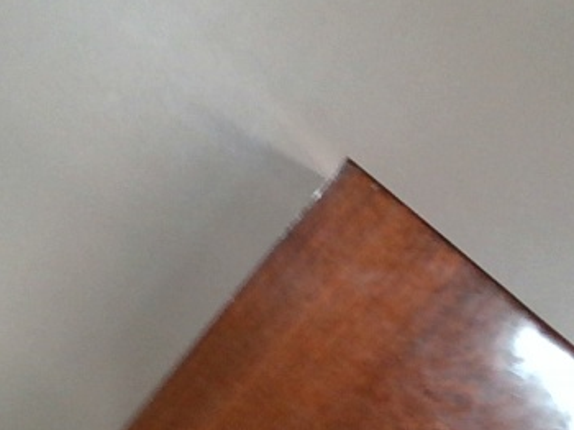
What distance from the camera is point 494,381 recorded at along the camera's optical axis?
37.9cm

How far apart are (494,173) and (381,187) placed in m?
0.246

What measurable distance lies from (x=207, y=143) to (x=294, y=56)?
0.115 meters

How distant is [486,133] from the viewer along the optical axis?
1.955ft

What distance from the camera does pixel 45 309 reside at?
1.996ft

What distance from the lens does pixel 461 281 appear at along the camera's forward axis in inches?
15.09

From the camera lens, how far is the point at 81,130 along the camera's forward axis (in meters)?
0.614

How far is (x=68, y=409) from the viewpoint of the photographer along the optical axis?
0.603 metres

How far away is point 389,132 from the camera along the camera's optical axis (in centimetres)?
60.0

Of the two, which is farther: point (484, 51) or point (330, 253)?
point (484, 51)

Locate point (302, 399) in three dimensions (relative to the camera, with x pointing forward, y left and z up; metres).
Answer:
(0.384, -0.010, -0.114)

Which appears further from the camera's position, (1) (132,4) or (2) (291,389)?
(1) (132,4)

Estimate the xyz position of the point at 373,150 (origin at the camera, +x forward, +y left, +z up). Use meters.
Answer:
(0.600, -0.081, 0.060)

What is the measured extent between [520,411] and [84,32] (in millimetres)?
504

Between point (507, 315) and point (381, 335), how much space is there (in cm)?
7.9

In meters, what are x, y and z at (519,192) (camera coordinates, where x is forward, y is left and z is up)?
(0.592, -0.219, 0.021)

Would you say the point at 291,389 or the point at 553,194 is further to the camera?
the point at 553,194

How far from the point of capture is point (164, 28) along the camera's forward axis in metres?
0.615

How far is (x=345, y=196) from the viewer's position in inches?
15.35

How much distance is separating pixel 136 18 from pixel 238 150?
0.508 feet

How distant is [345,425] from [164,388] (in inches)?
4.47
